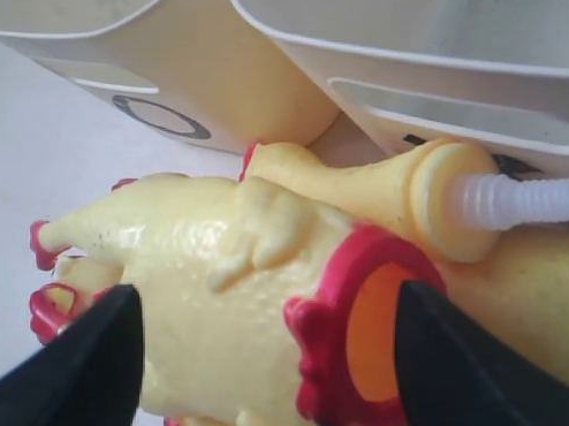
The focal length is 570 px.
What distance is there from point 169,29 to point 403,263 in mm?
127

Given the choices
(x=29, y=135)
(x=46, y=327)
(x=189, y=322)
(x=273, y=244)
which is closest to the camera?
(x=273, y=244)

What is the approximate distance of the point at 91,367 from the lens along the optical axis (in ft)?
0.297

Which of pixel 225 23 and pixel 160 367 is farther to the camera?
pixel 225 23

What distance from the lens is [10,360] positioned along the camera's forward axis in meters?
0.384

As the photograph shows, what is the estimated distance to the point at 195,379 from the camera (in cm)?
17.2

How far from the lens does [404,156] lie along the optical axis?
18.8 centimetres

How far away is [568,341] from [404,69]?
0.293 ft

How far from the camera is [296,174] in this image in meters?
0.258

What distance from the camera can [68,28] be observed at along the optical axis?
12.99 inches

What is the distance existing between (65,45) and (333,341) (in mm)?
174

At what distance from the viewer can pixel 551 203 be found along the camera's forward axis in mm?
162

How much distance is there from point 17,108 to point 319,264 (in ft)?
1.458

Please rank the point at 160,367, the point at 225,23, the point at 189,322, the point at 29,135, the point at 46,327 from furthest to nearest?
the point at 29,135, the point at 46,327, the point at 225,23, the point at 160,367, the point at 189,322

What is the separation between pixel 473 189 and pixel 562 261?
0.112 ft

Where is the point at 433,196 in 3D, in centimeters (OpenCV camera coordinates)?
(4.6, -0.5, 17.5)

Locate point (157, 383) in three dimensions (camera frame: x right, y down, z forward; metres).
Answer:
(-0.042, 0.056, 0.192)

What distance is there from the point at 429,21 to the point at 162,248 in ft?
0.681

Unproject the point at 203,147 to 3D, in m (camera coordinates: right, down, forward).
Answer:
(-0.053, -0.042, 0.366)

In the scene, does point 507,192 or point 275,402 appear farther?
point 507,192

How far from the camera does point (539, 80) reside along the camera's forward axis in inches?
4.82

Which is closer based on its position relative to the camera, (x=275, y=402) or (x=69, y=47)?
(x=275, y=402)

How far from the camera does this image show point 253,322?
14.6cm
